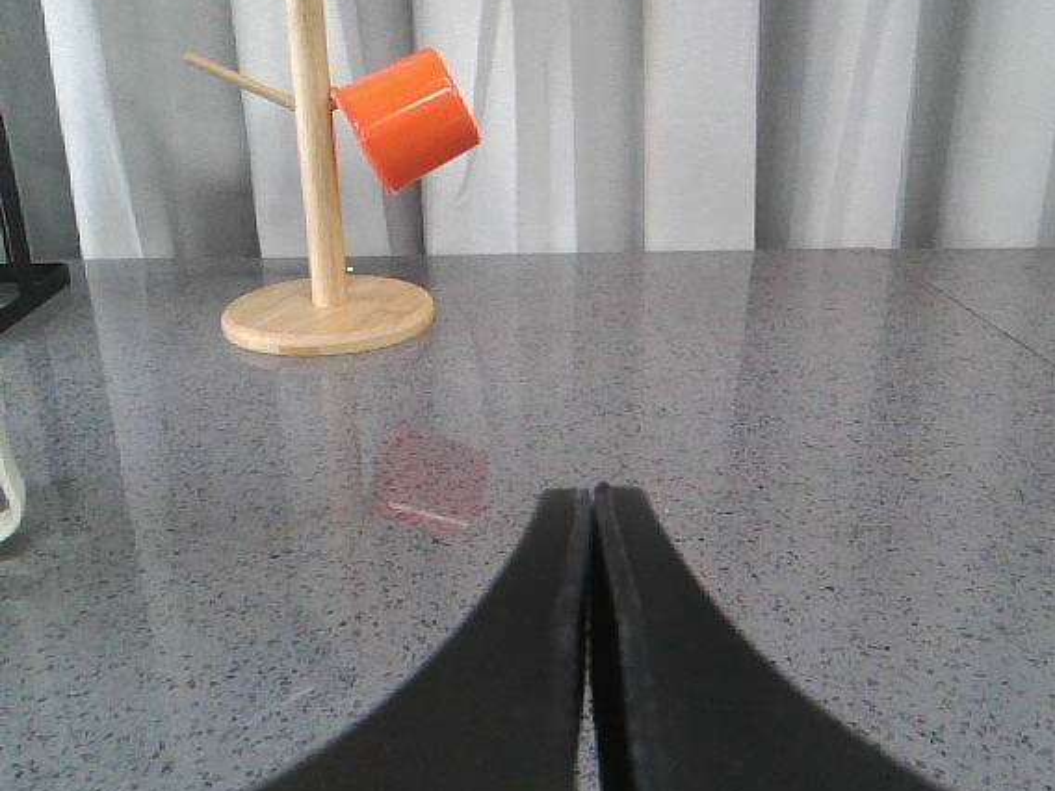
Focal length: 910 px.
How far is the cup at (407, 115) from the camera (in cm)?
54.0
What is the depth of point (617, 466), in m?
0.423
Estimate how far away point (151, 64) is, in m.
0.720
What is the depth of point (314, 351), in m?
0.547
